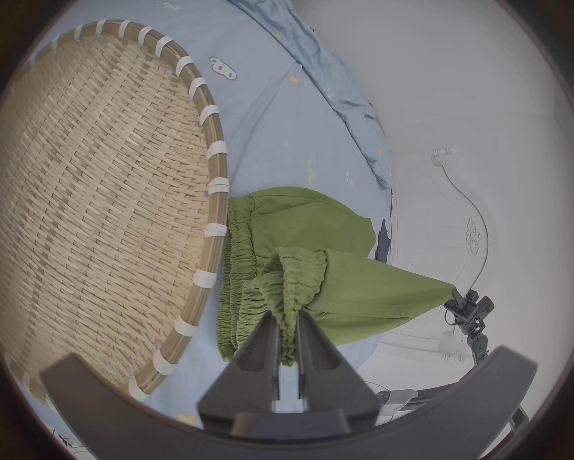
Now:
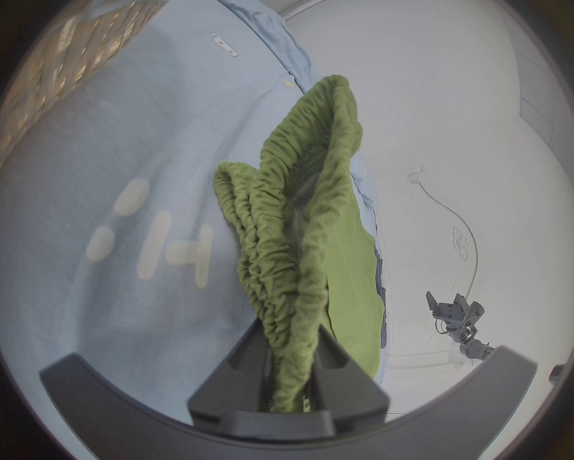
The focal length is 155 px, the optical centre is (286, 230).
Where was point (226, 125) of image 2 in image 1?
[230, 167]
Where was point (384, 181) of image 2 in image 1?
[407, 159]
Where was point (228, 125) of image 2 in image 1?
[231, 166]
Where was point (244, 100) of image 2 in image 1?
[243, 134]
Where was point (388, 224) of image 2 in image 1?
[404, 205]
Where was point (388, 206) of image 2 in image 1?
[407, 186]
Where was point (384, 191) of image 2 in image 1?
[405, 171]
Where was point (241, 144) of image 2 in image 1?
[241, 176]
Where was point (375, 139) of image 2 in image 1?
[402, 114]
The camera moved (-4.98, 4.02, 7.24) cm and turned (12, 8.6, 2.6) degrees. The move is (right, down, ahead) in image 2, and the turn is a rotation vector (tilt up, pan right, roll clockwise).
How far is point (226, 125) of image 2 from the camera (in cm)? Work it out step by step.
Match in image 1: (230, 167)
Lens distortion: too large to triangulate
Depth by eye: about 9.4 cm
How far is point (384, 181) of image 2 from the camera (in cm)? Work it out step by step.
Match in image 1: (407, 159)
Lens distortion: too large to triangulate
Depth by eye: about 117.2 cm
